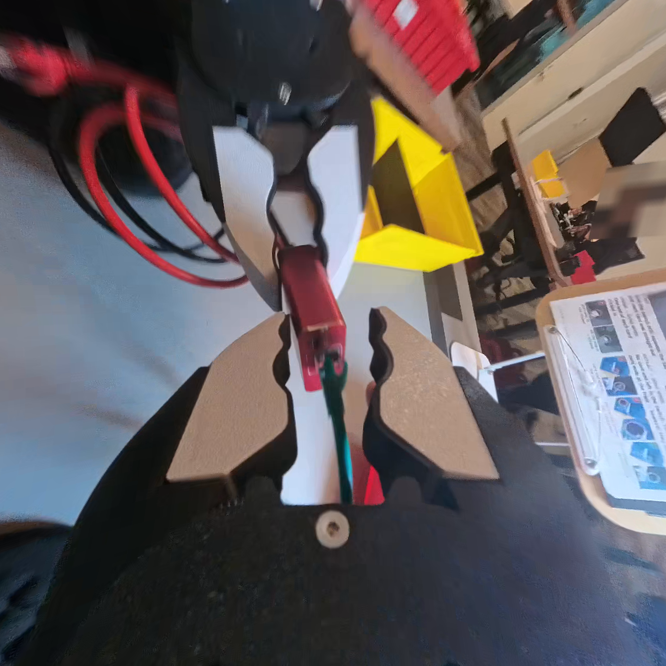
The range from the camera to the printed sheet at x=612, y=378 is 394 mm.
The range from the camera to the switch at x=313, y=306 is 129 mm.
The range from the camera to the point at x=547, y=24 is 2463 mm.
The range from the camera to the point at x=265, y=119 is 141 mm.
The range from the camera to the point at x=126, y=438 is 206 mm.
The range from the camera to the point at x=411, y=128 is 450 mm.
